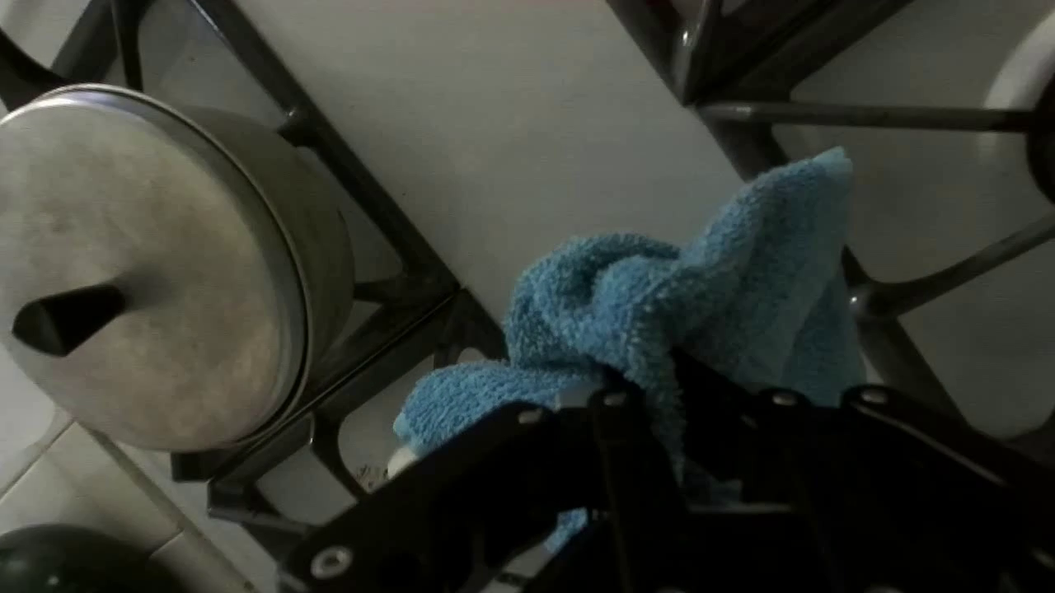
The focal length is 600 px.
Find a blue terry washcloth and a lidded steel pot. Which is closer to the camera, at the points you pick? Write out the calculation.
Blue terry washcloth: at (610, 305), depth ≈ 13.9 cm
Lidded steel pot: at (157, 248), depth ≈ 23.8 cm
Comparison: 13.9 < 23.8
Closer: blue terry washcloth
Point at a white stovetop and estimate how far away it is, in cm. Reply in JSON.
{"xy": [527, 123], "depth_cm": 28.7}
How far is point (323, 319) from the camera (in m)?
0.268
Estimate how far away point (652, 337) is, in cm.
13.4
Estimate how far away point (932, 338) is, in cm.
27.4
